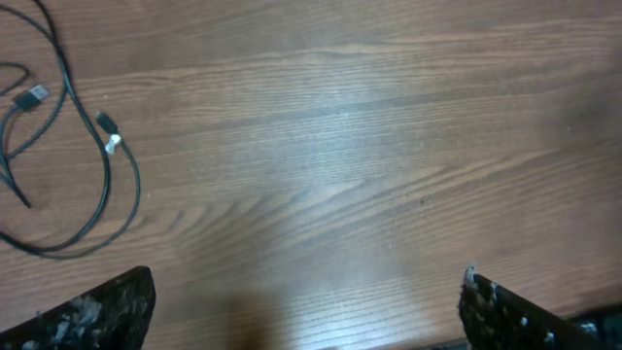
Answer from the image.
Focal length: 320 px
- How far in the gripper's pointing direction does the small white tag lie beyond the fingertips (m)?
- 0.254 metres.
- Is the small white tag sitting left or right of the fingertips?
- Left.
